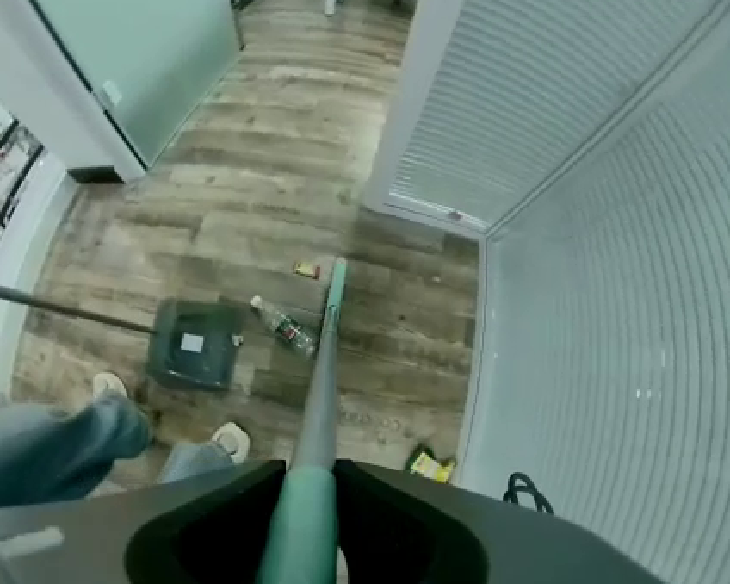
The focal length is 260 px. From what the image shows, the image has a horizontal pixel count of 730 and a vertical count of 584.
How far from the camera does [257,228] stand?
34.04 inches

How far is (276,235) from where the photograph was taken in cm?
87.1

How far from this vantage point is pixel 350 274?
34.67 inches

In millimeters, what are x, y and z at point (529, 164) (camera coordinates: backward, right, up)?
(-694, 477, 372)

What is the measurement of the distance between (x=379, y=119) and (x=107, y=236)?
1.294 m

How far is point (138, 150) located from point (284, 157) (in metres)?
0.606

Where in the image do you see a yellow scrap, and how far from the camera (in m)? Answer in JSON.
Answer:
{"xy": [429, 462], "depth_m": 0.717}

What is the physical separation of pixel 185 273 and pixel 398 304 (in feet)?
2.411

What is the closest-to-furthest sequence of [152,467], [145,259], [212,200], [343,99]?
[152,467] < [145,259] < [212,200] < [343,99]

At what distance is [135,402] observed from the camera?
581 mm

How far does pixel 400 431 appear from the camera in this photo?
75.3 centimetres

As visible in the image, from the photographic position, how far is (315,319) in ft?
2.643

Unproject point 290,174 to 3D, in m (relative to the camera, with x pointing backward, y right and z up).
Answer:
(-0.968, -0.276, 0.464)

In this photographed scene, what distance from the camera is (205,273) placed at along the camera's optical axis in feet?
2.537

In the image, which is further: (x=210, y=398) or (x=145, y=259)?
(x=145, y=259)

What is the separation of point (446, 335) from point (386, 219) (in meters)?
0.468

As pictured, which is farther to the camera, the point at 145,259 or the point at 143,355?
the point at 145,259

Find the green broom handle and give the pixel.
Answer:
[298, 569]

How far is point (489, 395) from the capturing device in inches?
30.61
